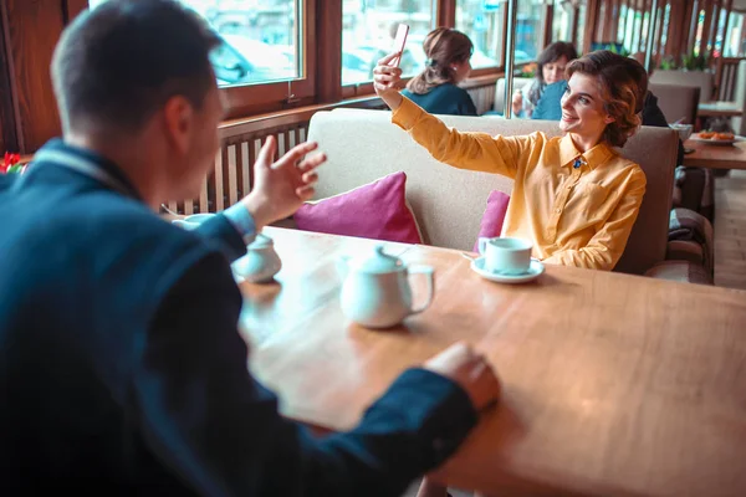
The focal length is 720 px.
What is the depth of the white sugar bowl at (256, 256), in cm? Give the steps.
Edges: (272, 239), (238, 278)
True size ~ 10.3 cm
Size in pixels = sqrt((272 - 238)**2 + (278 - 239)**2) = 52 px
Depth = focal length * true size / size in pixels = 720 * 10.3 / 52 = 142.6 cm
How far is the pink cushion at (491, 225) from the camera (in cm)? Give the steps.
Edges: (495, 190), (478, 251)
True size ~ 20.5 cm
Size in pixels = sqrt((495 - 478)**2 + (251 - 190)**2) = 63 px
Depth = focal length * true size / size in pixels = 720 * 20.5 / 63 = 234.3 cm
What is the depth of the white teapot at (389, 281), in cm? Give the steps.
Edges: (341, 288), (435, 288)
True size ~ 15.6 cm
Size in pixels = 435 - 341 = 94 px
Depth = focal length * true size / size in pixels = 720 * 15.6 / 94 = 119.5 cm
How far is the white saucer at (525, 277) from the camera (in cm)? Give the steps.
Edges: (470, 267), (544, 270)
True size ~ 15.2 cm
Size in pixels = sqrt((544 - 470)**2 + (270 - 267)**2) = 74 px
Depth = focal length * true size / size in pixels = 720 * 15.2 / 74 = 147.9 cm
